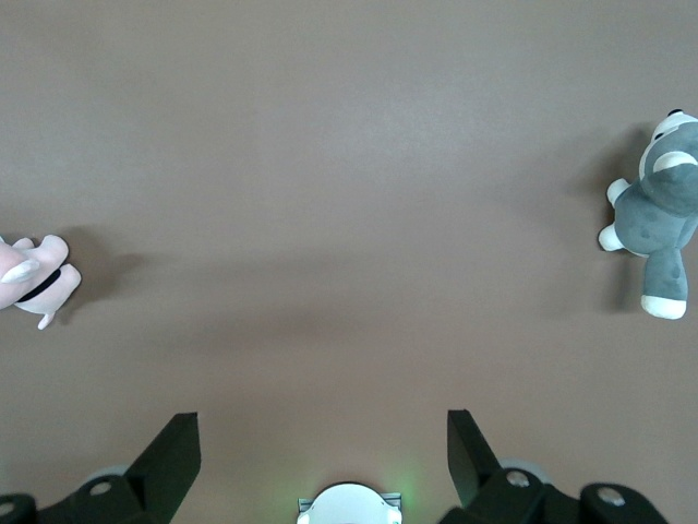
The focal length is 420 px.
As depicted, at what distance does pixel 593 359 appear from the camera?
2.337ft

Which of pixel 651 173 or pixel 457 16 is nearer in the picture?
pixel 651 173

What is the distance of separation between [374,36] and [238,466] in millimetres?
753

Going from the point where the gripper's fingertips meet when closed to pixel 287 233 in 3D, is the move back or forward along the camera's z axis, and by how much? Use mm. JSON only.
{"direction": "forward", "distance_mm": 511}

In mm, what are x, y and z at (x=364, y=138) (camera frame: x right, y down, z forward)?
(20, -192, 647)

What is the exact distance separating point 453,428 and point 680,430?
837mm

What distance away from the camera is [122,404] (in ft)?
2.404

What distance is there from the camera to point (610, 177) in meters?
0.655

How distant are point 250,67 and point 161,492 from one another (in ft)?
2.067

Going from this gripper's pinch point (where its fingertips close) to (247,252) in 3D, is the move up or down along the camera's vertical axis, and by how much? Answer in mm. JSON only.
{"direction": "up", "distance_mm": 78}

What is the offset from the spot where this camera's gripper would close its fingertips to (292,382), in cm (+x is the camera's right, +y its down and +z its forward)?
(-9.0, 14.4, 56.0)

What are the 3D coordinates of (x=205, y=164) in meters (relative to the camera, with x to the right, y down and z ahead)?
(-0.227, -0.155, 0.655)

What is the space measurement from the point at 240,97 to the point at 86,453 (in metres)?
0.678

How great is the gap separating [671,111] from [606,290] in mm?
288

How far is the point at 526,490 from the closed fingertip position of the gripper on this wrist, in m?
0.083

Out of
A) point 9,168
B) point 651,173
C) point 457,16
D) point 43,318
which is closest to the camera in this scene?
point 651,173

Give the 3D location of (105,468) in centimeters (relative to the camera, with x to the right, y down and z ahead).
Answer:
(-44.7, 37.2, 75.7)

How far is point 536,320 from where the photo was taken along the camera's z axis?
700 millimetres

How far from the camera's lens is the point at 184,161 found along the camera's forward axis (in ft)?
2.145

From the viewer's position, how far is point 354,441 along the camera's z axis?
2.441 ft

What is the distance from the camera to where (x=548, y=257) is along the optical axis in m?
0.680

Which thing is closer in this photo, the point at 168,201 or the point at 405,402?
the point at 168,201

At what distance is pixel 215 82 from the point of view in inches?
24.89

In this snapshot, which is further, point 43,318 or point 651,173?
point 43,318

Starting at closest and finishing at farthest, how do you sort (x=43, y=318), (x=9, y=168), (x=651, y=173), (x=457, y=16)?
1. (x=651, y=173)
2. (x=457, y=16)
3. (x=9, y=168)
4. (x=43, y=318)

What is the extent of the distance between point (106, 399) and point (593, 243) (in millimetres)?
863

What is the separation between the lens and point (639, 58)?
0.622 m
